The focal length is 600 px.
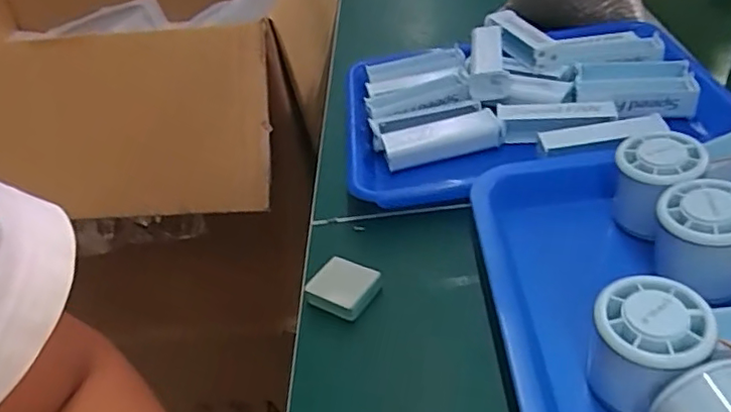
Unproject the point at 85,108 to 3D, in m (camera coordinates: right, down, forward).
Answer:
(-0.259, -0.090, 0.574)

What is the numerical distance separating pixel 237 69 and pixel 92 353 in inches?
12.25

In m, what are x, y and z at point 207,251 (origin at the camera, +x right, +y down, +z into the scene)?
(-0.188, 0.055, 0.727)

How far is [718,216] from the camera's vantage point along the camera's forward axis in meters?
0.332

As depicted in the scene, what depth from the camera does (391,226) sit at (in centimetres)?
47.9

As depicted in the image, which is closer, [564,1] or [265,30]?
[265,30]

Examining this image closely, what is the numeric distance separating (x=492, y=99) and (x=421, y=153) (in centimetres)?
10.0

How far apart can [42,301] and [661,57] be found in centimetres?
54.8

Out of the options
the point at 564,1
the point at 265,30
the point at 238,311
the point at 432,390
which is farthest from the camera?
the point at 238,311

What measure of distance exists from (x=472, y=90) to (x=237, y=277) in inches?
15.13

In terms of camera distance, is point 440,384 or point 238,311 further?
point 238,311

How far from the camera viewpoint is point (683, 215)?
345mm

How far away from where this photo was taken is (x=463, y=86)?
0.562 meters

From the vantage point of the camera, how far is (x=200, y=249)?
0.729m

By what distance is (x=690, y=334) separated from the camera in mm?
280

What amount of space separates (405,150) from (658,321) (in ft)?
0.875

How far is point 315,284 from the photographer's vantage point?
417 millimetres

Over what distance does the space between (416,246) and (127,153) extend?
0.992ft

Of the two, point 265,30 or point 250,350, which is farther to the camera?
point 250,350

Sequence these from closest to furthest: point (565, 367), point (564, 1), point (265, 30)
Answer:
point (565, 367) < point (265, 30) < point (564, 1)

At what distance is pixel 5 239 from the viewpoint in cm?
26.1

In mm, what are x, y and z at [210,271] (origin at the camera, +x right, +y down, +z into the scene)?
(-189, 80, 748)

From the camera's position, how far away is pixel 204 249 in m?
0.728
